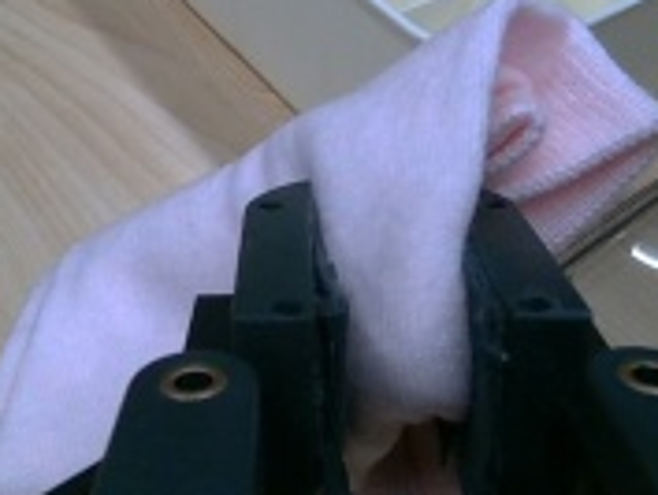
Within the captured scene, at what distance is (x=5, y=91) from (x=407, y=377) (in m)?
0.260

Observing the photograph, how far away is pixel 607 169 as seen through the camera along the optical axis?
0.109 meters

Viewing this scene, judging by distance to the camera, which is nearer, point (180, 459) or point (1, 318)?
point (180, 459)

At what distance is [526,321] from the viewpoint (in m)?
0.072

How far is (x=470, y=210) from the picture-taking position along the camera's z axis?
90mm

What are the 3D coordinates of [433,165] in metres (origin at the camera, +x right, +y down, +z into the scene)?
(0.012, -0.009, 0.090)

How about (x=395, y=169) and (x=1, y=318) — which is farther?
(x=1, y=318)

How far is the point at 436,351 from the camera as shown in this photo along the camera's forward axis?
8.5 cm

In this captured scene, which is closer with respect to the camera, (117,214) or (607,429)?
(607,429)

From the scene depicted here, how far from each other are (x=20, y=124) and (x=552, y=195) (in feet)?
0.759

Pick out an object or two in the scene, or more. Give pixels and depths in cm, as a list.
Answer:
- sock [395, 210]: 9.1 cm

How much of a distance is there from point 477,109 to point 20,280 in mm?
193

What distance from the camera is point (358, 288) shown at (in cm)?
9.1

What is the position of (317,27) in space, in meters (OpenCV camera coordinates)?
(-0.004, -0.070, 0.254)

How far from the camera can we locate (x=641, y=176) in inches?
11.81

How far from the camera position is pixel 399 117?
9.5cm

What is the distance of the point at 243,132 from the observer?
0.973ft
